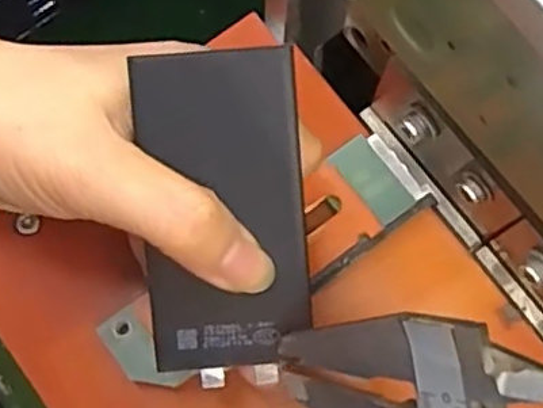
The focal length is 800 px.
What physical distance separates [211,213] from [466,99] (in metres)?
0.071

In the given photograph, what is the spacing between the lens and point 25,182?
0.667ft

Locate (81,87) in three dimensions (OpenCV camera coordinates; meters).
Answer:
(-0.050, -0.031, 0.211)

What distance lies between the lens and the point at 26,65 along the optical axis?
8.52 inches

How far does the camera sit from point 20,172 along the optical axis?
0.662 feet

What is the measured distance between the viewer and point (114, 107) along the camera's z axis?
21.3 cm

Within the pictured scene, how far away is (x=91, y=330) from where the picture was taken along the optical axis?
25.7cm

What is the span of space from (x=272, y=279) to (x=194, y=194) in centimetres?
3.4

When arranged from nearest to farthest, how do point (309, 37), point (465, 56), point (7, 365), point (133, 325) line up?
point (465, 56) < point (133, 325) < point (309, 37) < point (7, 365)

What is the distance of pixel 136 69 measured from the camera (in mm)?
210

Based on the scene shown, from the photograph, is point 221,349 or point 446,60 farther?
point 221,349

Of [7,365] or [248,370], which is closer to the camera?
[248,370]

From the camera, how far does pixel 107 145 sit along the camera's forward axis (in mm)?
204

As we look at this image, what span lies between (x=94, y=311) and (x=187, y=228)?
0.252ft

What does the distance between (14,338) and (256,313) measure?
92 millimetres

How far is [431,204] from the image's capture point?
0.869ft

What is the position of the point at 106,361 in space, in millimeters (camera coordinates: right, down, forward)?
(-52, 49, 254)

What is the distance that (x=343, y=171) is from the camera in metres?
0.265

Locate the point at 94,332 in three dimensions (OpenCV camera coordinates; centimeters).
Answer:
(-5.7, 4.1, 25.6)

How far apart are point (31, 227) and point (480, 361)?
0.167 m

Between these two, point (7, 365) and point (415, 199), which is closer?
point (415, 199)

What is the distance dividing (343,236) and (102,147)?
8.9cm

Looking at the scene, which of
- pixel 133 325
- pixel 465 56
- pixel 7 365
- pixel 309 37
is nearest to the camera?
pixel 465 56
